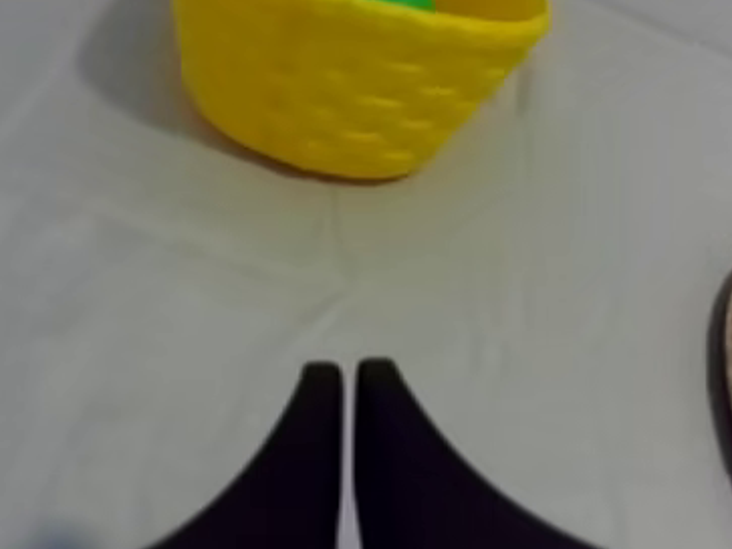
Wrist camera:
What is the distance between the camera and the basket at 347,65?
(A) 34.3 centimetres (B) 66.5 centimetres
A
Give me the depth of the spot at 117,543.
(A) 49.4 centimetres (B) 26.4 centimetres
B
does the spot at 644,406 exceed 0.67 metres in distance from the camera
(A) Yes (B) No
B
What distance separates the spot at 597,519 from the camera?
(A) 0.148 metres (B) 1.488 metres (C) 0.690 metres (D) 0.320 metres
D
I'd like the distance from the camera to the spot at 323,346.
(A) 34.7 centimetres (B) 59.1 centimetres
A
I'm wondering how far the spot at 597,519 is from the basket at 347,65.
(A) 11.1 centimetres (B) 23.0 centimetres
B
